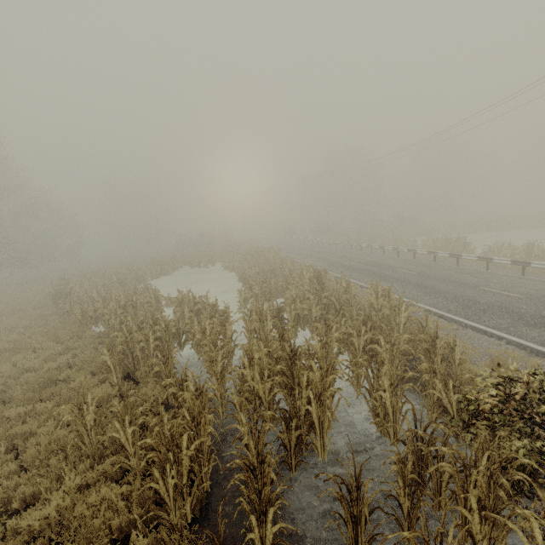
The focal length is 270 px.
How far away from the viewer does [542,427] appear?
13.2 ft

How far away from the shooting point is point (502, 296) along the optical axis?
11523 millimetres

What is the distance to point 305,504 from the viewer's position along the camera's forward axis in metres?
4.61

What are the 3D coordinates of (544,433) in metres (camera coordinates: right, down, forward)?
(3.84, 2.28, 3.84)

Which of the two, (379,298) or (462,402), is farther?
(379,298)

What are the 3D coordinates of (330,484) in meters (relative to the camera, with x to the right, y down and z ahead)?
(1.05, 3.82, 4.90)

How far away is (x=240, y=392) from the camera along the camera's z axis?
625 cm

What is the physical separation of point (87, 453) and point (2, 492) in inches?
52.8

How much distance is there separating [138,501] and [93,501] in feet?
2.33

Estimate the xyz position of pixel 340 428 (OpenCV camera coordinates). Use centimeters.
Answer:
(153, 353, 616)

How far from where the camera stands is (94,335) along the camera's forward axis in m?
12.4

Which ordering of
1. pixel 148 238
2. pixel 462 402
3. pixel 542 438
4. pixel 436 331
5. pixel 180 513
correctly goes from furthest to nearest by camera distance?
pixel 148 238
pixel 436 331
pixel 462 402
pixel 180 513
pixel 542 438

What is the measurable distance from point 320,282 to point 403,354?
5.04 m

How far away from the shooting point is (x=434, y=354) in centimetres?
666

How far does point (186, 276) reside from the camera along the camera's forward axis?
3014 cm

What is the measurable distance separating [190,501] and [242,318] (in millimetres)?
6140

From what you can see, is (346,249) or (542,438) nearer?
(542,438)

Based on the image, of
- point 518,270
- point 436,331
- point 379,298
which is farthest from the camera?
point 518,270

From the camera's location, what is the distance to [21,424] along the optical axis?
709cm

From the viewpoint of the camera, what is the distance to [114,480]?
532cm

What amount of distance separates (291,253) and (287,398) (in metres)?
28.2
